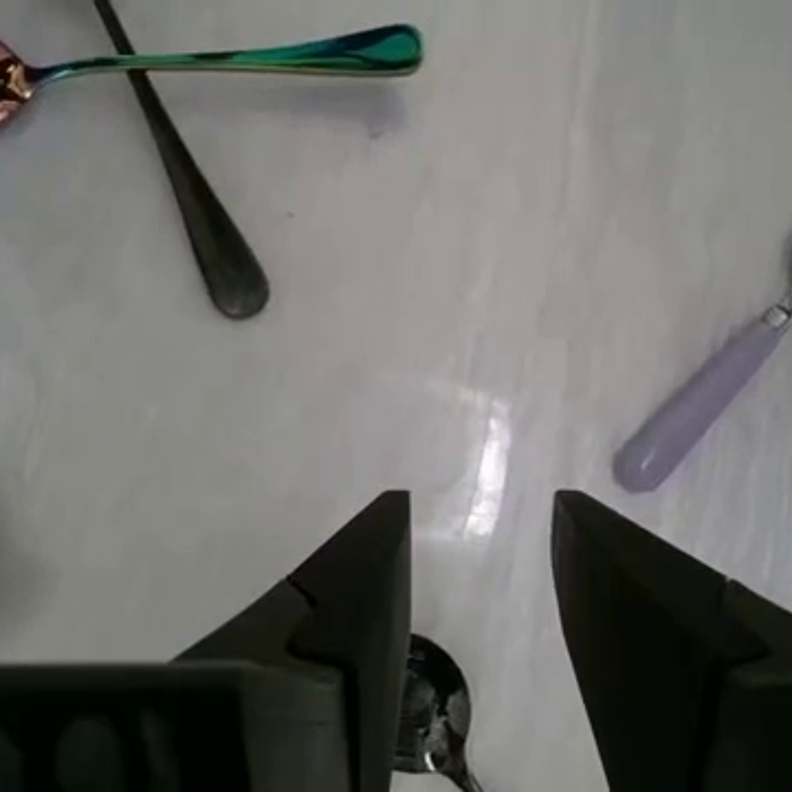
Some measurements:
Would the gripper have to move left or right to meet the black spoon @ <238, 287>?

Hmm, left.

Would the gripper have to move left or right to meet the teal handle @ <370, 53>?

Hmm, left.

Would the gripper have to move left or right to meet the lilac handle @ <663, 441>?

Hmm, right.

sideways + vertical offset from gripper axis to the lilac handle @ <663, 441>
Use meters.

Go 0.079 m right and 0.050 m down.

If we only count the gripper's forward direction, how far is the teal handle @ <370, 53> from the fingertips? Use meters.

Something like 0.182 m.

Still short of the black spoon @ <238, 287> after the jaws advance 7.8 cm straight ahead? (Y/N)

Y

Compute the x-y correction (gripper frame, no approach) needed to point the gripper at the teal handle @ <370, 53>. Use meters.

It's 0.028 m left and 0.082 m up.

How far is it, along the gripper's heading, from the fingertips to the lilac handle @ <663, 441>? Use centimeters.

About 14.7 cm, forward only.

